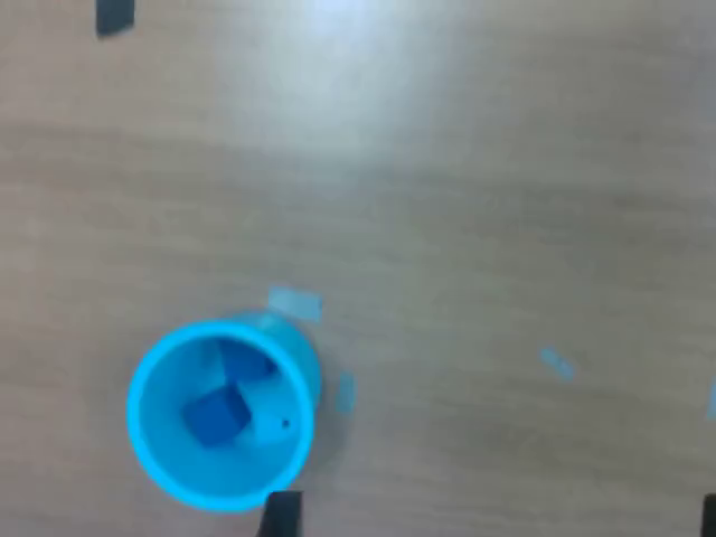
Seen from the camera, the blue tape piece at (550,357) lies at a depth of 405 mm.
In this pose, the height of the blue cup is 74 mm.
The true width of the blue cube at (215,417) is 35 mm.
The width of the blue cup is 100 mm.
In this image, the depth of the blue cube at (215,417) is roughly 401 mm.
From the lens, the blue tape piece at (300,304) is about 419 mm away.
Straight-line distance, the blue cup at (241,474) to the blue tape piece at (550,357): 192 mm.
